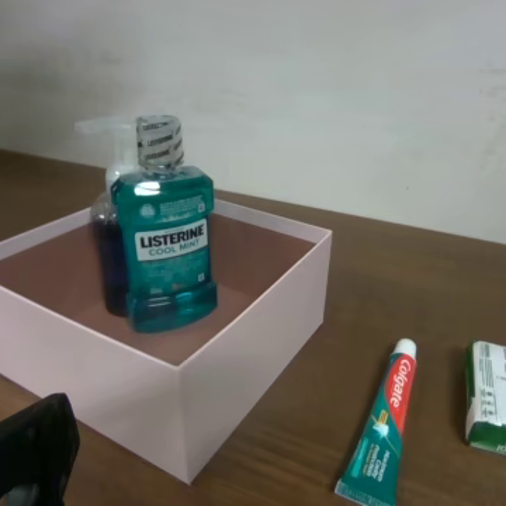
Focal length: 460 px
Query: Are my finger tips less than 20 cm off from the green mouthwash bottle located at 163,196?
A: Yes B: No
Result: B: No
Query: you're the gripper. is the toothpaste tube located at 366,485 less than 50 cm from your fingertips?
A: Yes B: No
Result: A: Yes
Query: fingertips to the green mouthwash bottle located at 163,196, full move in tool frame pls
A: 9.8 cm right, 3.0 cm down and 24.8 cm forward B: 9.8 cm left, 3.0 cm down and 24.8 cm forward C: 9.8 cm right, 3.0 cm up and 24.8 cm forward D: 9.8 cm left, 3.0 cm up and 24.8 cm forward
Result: B: 9.8 cm left, 3.0 cm down and 24.8 cm forward
